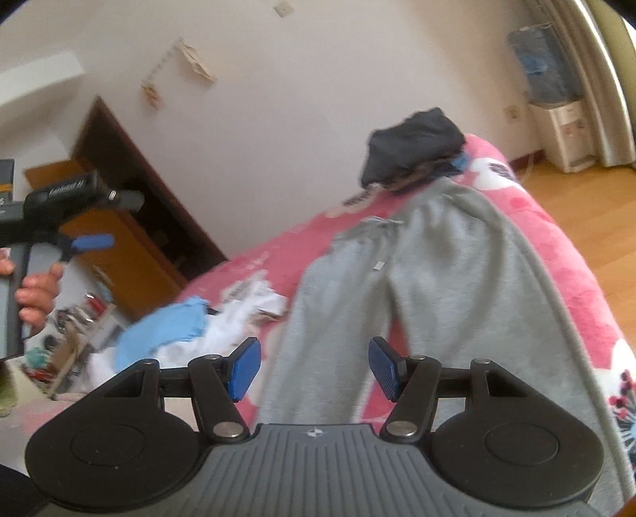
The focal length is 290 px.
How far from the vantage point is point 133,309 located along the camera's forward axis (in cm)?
206.2

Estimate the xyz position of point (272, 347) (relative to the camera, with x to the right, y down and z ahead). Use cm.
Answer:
(-8.4, 15.6, 57.2)

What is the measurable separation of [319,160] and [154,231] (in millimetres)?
1692

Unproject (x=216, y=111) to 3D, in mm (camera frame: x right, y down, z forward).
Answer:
(-605, -964, 1553)

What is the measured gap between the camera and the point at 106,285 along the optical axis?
6.485ft

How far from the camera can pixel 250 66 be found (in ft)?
4.409

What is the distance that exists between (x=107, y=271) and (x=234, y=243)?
3.683 ft

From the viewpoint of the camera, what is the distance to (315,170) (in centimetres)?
163.9

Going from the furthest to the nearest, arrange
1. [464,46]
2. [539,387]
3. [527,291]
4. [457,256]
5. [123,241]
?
[123,241] → [464,46] → [457,256] → [527,291] → [539,387]

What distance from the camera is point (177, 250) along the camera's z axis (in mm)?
2428

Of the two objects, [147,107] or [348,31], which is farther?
[147,107]

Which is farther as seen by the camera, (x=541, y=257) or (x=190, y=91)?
(x=190, y=91)

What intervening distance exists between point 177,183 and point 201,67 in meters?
0.882

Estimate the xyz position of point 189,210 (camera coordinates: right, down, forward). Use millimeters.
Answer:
(-956, -441, 2074)

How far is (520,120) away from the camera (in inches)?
44.94

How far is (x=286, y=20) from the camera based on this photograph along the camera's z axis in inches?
45.10

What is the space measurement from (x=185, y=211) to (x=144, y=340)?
174.1 centimetres

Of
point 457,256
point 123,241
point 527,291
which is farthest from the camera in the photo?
point 123,241

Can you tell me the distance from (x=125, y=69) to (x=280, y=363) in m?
2.293

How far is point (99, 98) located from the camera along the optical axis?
161.8cm

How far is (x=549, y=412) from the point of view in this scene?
5.0cm

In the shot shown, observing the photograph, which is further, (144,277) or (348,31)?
(144,277)

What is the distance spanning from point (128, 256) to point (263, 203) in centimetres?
133.5
